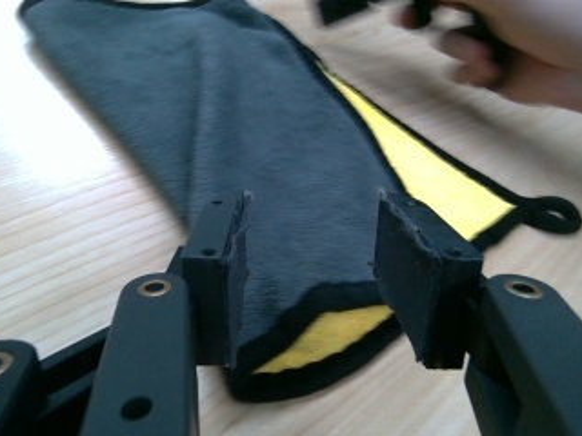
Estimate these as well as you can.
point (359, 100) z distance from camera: 29.6 cm
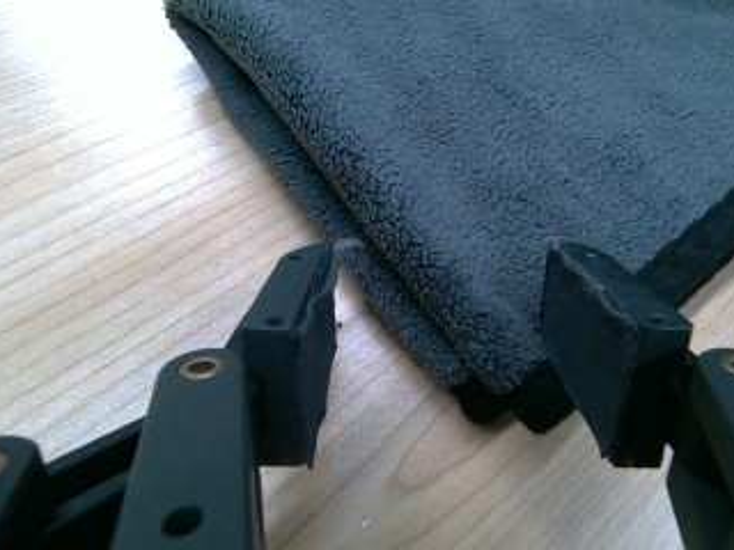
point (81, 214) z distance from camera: 13.0 cm
